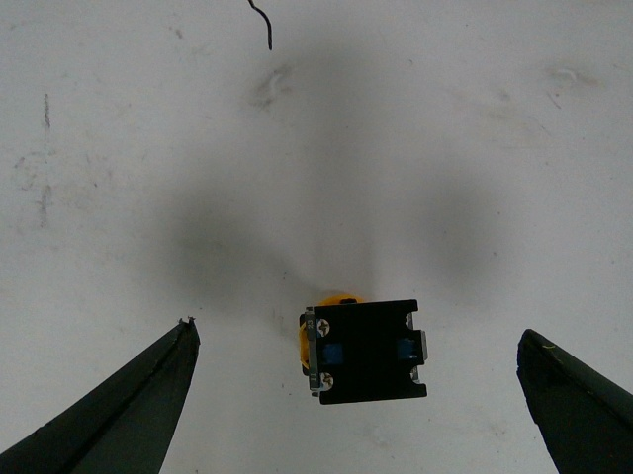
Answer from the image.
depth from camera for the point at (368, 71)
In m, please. roughly 0.222 m
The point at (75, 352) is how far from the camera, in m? roughly 0.188 m
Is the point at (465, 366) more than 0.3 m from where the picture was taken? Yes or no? no
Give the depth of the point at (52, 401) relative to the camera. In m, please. roughly 0.184 m
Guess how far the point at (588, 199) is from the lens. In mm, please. roughly 215 mm
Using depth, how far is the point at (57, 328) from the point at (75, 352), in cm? roughly 1.5 cm
